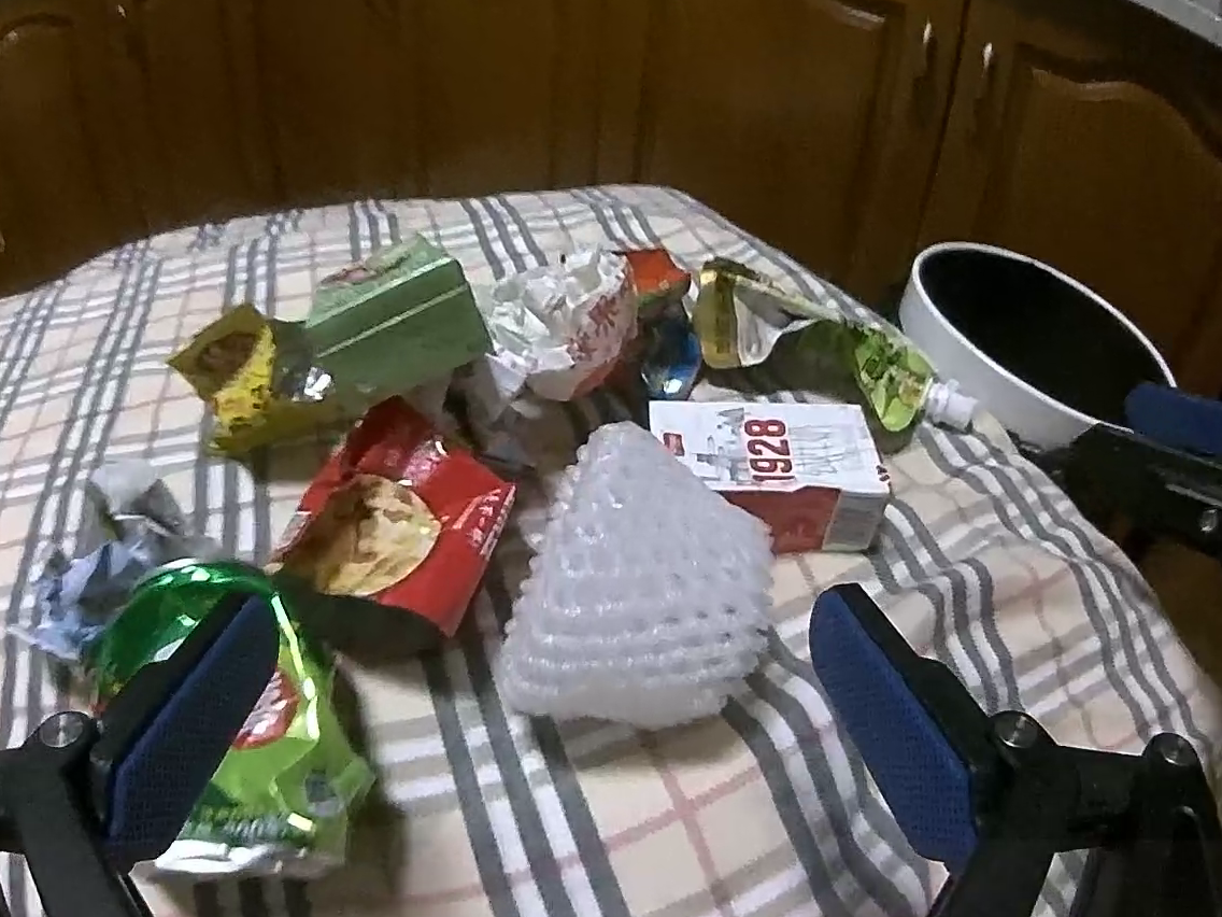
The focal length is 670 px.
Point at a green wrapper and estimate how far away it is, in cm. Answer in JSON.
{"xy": [274, 809], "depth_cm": 11.9}
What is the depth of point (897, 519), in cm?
22.4
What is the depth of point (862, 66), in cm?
60.8
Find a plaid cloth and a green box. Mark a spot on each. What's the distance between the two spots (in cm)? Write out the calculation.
Plaid cloth: pixel (555, 907), depth ~ 13.0 cm
Green box: pixel (394, 324), depth ~ 18.6 cm
Gap across the image ~ 15.4 cm
Depth gap = 18.6 - 13.0 = 5.6 cm
Total distance = sqrt(gap across the image**2 + depth gap**2) = sqrt(15.4**2 + 5.6**2) = 16.4 cm
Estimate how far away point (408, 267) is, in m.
0.190
